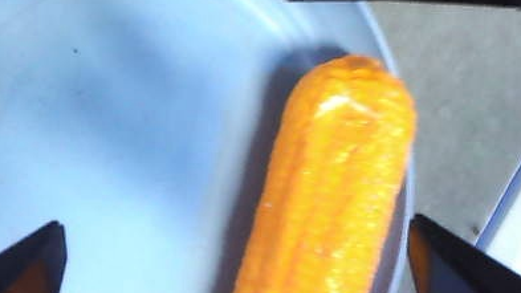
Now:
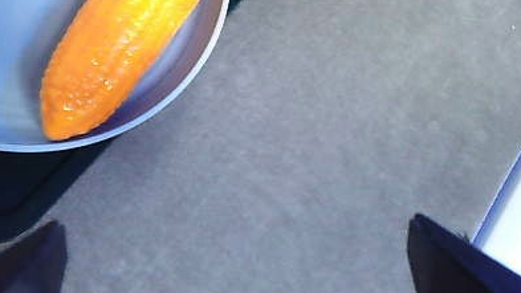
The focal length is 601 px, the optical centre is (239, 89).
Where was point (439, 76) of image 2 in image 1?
[451, 60]
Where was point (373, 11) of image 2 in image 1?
out of view
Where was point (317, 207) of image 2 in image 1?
hidden
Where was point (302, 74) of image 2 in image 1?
hidden
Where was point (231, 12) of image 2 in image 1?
out of view
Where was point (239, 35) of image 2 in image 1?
hidden
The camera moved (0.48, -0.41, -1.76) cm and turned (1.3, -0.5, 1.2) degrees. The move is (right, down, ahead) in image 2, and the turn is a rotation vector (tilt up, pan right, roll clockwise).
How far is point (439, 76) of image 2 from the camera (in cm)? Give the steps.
Match in image 1: (451, 60)
Lens distortion: small
Without the rotation = (451, 60) rotated by (-1.3, 0.5, -1.2) degrees = (456, 69)
Disparity in x = 456 - 439 = 17 px
Pixels from centre = 456 - 239 = 217 px
Depth = (focal length × move right - pixels from centre × move ahead) / disparity = (601 × 0.48 - 217 × (-1.76)) / 17 = (288.48 - (-381.92)) / 17 = 670.4 / 17 = 39.4 cm
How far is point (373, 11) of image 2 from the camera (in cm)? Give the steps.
Match in image 1: out of view, so can't triangulate
Depth ≈ 38.7 cm
